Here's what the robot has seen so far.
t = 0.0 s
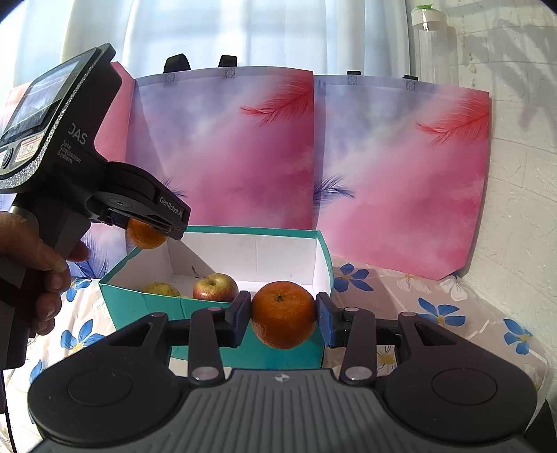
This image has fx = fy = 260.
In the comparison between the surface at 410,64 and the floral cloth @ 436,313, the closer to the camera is the floral cloth @ 436,313.
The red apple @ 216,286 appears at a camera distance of 0.361 m.
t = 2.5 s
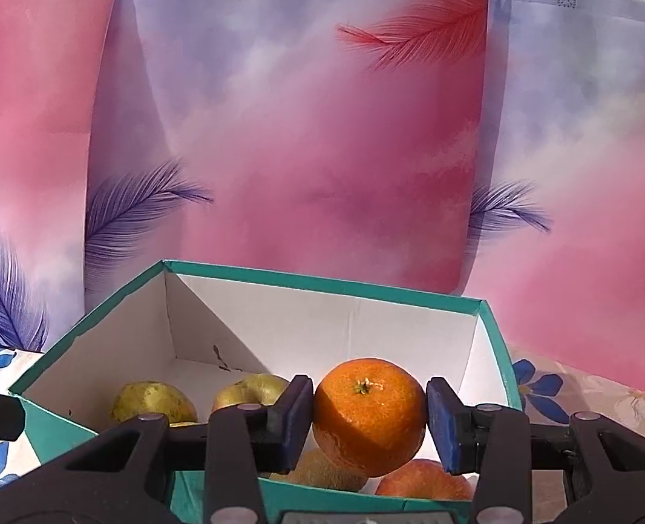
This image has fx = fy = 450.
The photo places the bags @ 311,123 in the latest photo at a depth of 0.414 m.
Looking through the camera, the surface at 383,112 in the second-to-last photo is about 0.447 m away.
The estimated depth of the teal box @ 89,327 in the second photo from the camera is 0.290 m.
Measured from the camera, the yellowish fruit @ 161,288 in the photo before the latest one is 0.343 m away.
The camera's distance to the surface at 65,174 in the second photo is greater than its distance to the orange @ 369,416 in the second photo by 0.256 m.
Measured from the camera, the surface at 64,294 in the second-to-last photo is 0.378 m away.
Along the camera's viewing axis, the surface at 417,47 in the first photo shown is 0.451 m out.
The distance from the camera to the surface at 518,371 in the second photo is 0.425 m.
